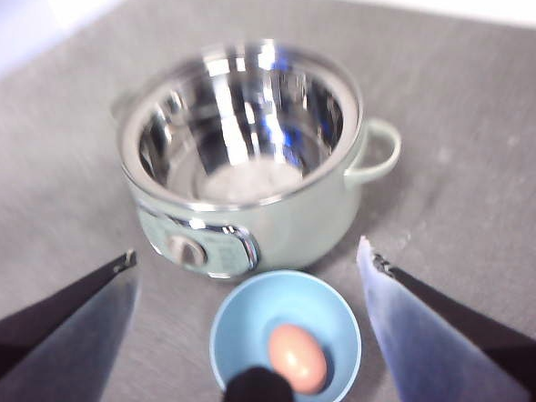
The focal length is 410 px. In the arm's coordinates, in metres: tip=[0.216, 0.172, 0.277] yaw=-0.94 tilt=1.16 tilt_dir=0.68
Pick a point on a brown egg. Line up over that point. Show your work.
Brown egg: at (298, 357)
Where the gripper would land: (271, 386)
Gap right in the picture ≈ 0.018 m
Gap up in the picture ≈ 0.061 m
Picture right, in the arm's axes = (cos(yaw), sin(yaw)) = (cos(-0.94), sin(-0.94)) = (0.590, -0.808)
Picture up, in the arm's axes = (-sin(yaw), cos(yaw)) = (0.808, 0.590)
Move = gap right × picture right + gap up × picture up = 0.018 × (0.590, -0.808) + 0.061 × (0.808, 0.590) = (0.060, 0.021) m
New position = tip + move = (0.216, 0.172) + (0.060, 0.021) = (0.276, 0.193) m
Length of the move = √(0.060² + 0.021²) = 0.064 m
Lined up before the move (within 0.02 m)? 0.064 ≥ 0.02, so no
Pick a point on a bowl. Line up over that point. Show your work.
Bowl: at (245, 330)
Where the gripper would land: (271, 386)
Gap right in the picture ≈ -0.027 m
Gap up in the picture ≈ 0.092 m
Picture right, in the arm's axes = (cos(yaw), sin(yaw)) = (cos(-0.94), sin(-0.94)) = (0.590, -0.808)
Picture up, in the arm's axes = (-sin(yaw), cos(yaw)) = (0.808, 0.590)
Move = gap right × picture right + gap up × picture up = -0.027 × (0.590, -0.808) + 0.092 × (0.808, 0.590) = (0.058, 0.076) m
New position = tip + move = (0.216, 0.172) + (0.058, 0.076) = (0.274, 0.248) m
Length of the move = √(0.058² + 0.076²) = 0.096 m
Lined up before the move (within 0.02 m)? 0.096 ≥ 0.02, so no
